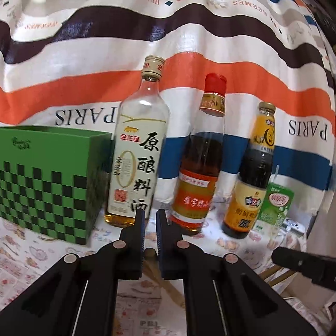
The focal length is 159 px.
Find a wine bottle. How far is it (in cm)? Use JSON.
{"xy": [138, 144], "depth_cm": 19.6}
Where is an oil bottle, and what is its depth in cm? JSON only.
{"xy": [200, 165], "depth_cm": 21.5}
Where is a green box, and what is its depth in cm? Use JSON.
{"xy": [45, 181], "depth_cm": 14.5}
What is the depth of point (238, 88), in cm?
21.1
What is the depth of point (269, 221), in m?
0.246
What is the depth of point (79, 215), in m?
0.159
